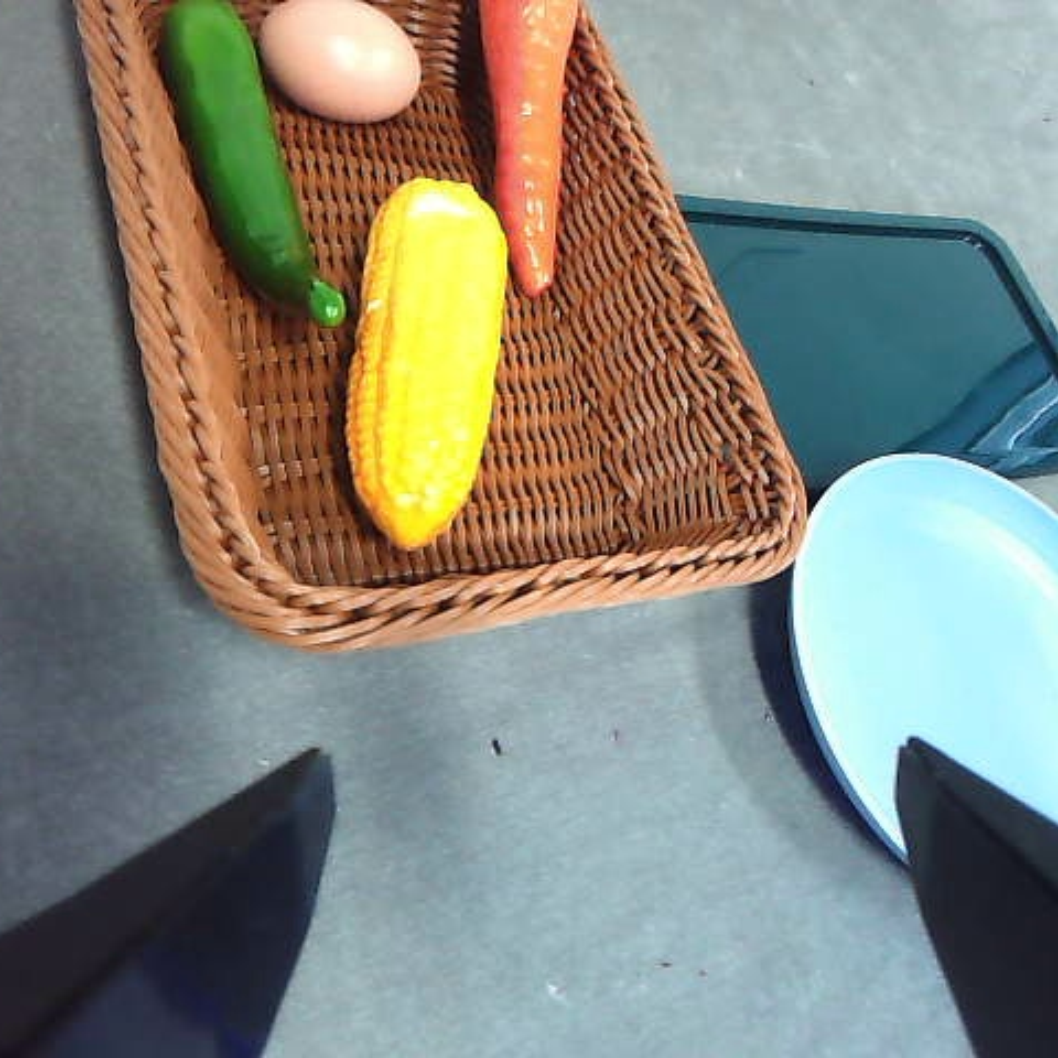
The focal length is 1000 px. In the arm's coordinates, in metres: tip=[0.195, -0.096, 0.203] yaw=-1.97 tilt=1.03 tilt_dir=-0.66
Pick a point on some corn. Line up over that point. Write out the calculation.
Corn: pixel (426, 351)
Where the gripper would land: (343, 1023)
Offset right in the image ≈ -0.016 m, after correcting for the viewing angle (in raw pixels, the point is right of the landing spot)
Offset up in the image ≈ 0.176 m
Image right, in the arm's axes = (cos(yaw), sin(yaw)) = (cos(-1.97), sin(-1.97)) = (-0.389, -0.921)
Image up, in the arm's axes = (-sin(yaw), cos(yaw)) = (0.921, -0.389)
Move = offset right * image right + offset up * image up = -0.016 * (-0.389, -0.921) + 0.176 * (0.921, -0.389) = (0.168, -0.054) m
New position = tip + move = (0.195, -0.096) + (0.168, -0.054) = (0.363, -0.150) m
Distance to move = sqrt(0.168^2 + (-0.054)^2) = 0.176 m
Lined up to begin with (within 0.02 m)? 0.176 >= 0.02, so no
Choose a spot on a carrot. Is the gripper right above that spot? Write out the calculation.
Carrot: pixel (523, 131)
Where the gripper would land: (343, 1023)
Offset right in the image ≈ 0.007 m
Offset up in the image ≈ 0.302 m
Image right, in the arm's axes = (cos(yaw), sin(yaw)) = (cos(-1.97), sin(-1.97)) = (-0.389, -0.921)
Image up, in the arm's axes = (-sin(yaw), cos(yaw)) = (0.921, -0.389)
Move = offset right * image right + offset up * image up = 0.007 * (-0.389, -0.921) + 0.302 * (0.921, -0.389) = (0.275, -0.124) m
New position = tip + move = (0.195, -0.096) + (0.275, -0.124) = (0.470, -0.220) m
Distance to move = sqrt(0.275^2 + (-0.124)^2) = 0.302 m
Lined up (within 0.02 m)? 0.302 >= 0.02, so no
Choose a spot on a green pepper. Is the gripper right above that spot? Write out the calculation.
Green pepper: pixel (239, 153)
Where the gripper would land: (343, 1023)
Offset right in the image ≈ -0.084 m
Offset up in the image ≈ 0.249 m
Image right, in the arm's axes = (cos(yaw), sin(yaw)) = (cos(-1.97), sin(-1.97)) = (-0.389, -0.921)
Image up, in the arm's axes = (-sin(yaw), cos(yaw)) = (0.921, -0.389)
Move = offset right * image right + offset up * image up = -0.084 * (-0.389, -0.921) + 0.249 * (0.921, -0.389) = (0.262, -0.019) m
New position = tip + move = (0.195, -0.096) + (0.262, -0.019) = (0.457, -0.115) m
Distance to move = sqrt(0.262^2 + (-0.019)^2) = 0.263 m
Lined up (within 0.02 m)? 0.263 >= 0.02, so no
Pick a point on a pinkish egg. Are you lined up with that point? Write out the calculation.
Pinkish egg: pixel (340, 58)
Where the gripper would land: (343, 1023)
Offset right in the image ≈ -0.062 m
Offset up in the image ≈ 0.306 m
Image right, in the arm's axes = (cos(yaw), sin(yaw)) = (cos(-1.97), sin(-1.97)) = (-0.389, -0.921)
Image up, in the arm's axes = (-sin(yaw), cos(yaw)) = (0.921, -0.389)
Move = offset right * image right + offset up * image up = -0.062 * (-0.389, -0.921) + 0.306 * (0.921, -0.389) = (0.306, -0.062) m
New position = tip + move = (0.195, -0.096) + (0.306, -0.062) = (0.501, -0.158) m
Distance to move = sqrt(0.306^2 + (-0.062)^2) = 0.312 m
Lined up (within 0.02 m)? 0.312 >= 0.02, so no
